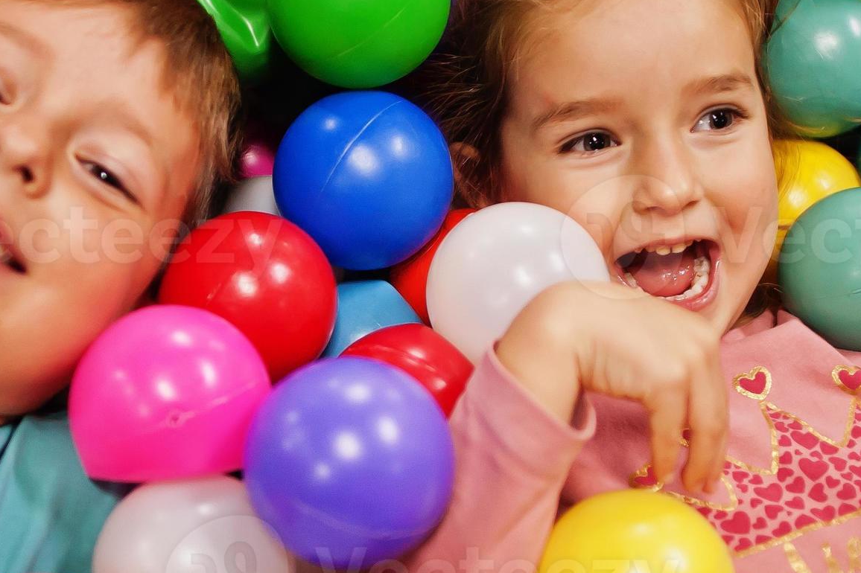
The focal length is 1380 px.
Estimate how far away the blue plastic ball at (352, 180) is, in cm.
61.9
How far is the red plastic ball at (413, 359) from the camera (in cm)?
55.9
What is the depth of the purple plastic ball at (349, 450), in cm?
47.1
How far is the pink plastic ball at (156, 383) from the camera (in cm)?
50.5
